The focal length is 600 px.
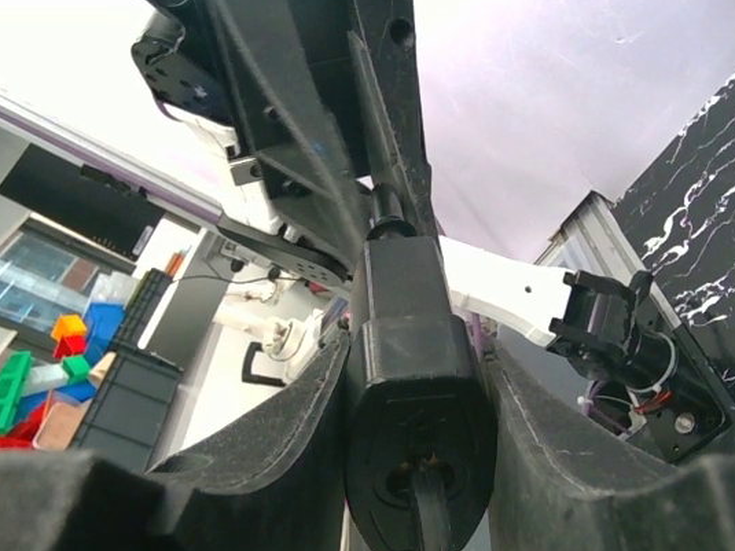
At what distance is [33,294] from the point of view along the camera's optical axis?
307.6 centimetres

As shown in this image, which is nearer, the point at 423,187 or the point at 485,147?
the point at 423,187

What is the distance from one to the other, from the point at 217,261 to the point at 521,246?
0.52 metres

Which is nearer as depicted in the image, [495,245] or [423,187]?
[423,187]

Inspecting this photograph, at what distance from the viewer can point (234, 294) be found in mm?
1467

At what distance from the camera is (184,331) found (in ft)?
3.46

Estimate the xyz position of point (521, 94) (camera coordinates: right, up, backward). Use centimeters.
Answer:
(19.7, 23.2, -74.4)

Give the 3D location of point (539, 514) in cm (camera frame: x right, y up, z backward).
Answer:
(2.2, -3.0, -7.3)

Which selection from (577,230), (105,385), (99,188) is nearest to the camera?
(577,230)

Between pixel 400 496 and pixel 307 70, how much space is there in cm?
13.1

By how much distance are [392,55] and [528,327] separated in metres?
0.38

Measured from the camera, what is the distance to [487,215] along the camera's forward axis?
0.85m

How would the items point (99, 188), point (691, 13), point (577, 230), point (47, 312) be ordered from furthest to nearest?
1. point (47, 312)
2. point (99, 188)
3. point (577, 230)
4. point (691, 13)

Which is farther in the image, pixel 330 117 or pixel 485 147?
pixel 485 147

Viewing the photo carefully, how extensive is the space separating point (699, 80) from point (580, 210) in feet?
0.75

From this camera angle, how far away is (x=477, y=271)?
52.9cm

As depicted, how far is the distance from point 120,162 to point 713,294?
68.9cm

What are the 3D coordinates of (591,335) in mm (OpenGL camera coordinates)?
(194, -52, -499)

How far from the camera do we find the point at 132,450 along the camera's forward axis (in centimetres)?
238.9

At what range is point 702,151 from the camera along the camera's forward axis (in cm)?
66.3

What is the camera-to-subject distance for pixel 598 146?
2.557 ft

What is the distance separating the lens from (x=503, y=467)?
0.10m

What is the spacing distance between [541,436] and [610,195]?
0.80 metres
